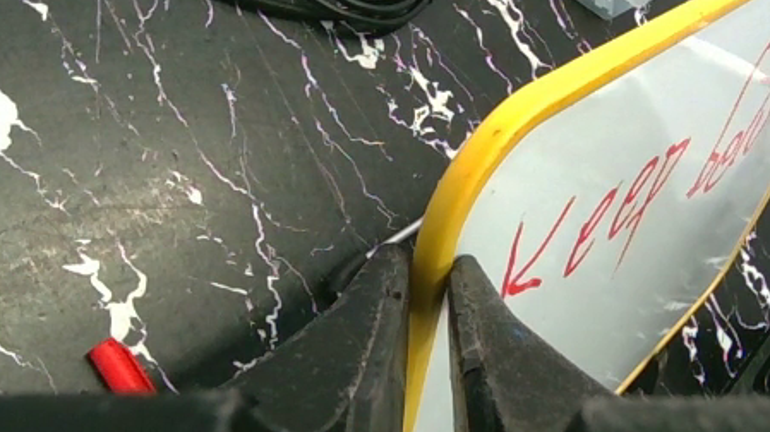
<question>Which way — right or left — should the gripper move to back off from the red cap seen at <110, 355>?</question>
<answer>Right</answer>
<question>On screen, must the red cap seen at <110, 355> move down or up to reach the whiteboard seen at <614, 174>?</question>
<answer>Up</answer>
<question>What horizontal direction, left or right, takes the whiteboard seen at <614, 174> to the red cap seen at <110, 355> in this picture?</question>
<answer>Left</answer>
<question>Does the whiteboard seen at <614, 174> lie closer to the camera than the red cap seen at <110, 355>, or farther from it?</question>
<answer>Closer</answer>
